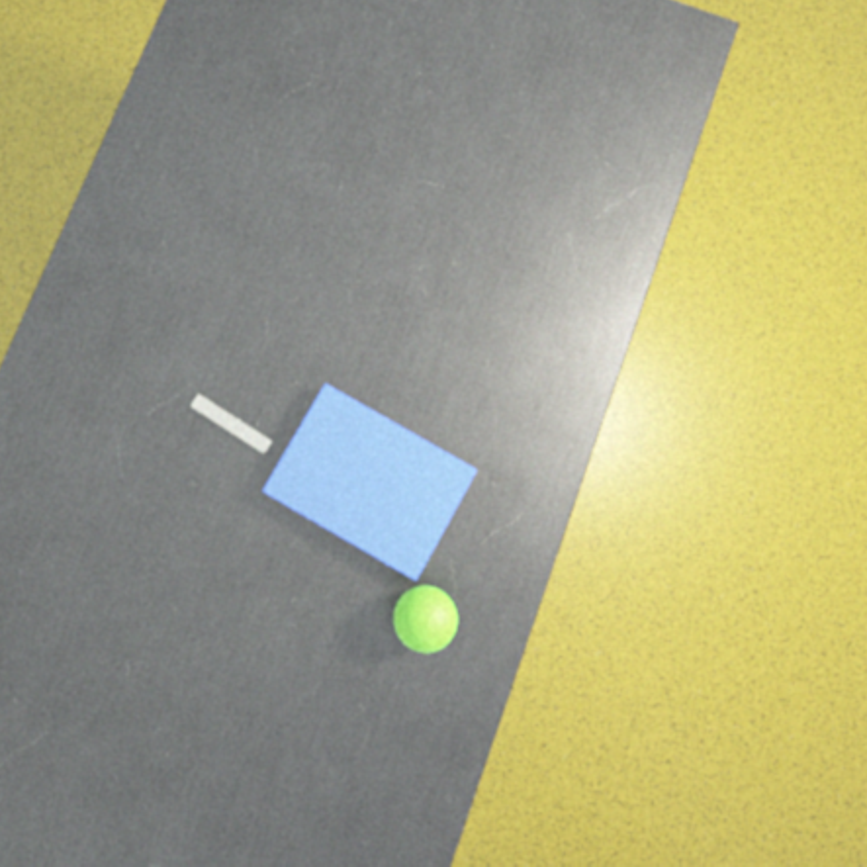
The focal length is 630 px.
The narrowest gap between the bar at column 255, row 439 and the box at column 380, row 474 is 1.9 cm.
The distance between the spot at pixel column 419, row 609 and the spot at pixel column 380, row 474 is 12.5 cm.
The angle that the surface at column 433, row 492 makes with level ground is 0°.
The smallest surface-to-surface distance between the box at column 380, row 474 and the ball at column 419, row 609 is 0.6 cm.
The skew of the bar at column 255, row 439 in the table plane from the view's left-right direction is 32°.
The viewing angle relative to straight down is 6°.
